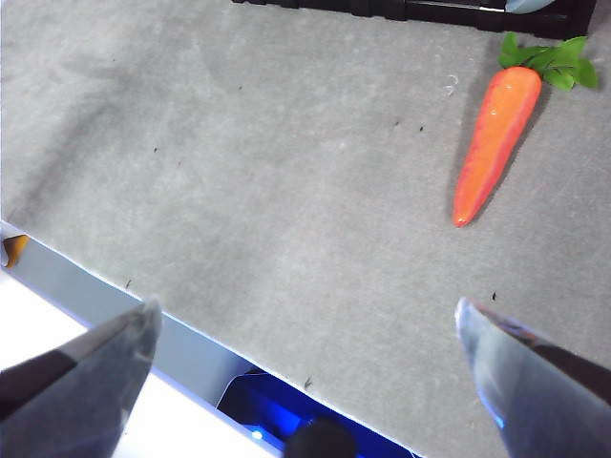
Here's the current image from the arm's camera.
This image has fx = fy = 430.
<question>Determine the lateral and vertical displacement of the end effector required to align it with the carrot at <514, 90> in the end effector's frame.</question>
<answer>Right: 6.3 inches / up: 2.0 inches.</answer>
<question>What distance is the carrot at <514, 90> from the camera at?</question>
<answer>13.6 inches.</answer>
